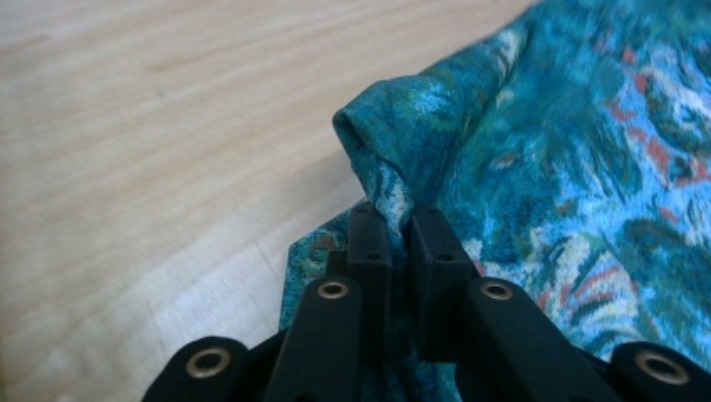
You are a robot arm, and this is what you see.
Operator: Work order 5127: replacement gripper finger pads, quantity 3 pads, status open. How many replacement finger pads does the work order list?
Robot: The work order lists 3 pads.
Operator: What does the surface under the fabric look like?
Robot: It is pale and looks like light wood, with faint grain lines running across it.
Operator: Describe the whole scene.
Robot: A black two-fingered gripper is pinching a piece of blue and teal fabric with a colorful painterly print. The pinched part is bunched into a fold, and the rest spreads out to the right. The fabric lies on a pale wood-like surface.
Operator: Is it more than 20 cm from the camera to the cloth at (587,126)?
Robot: No.
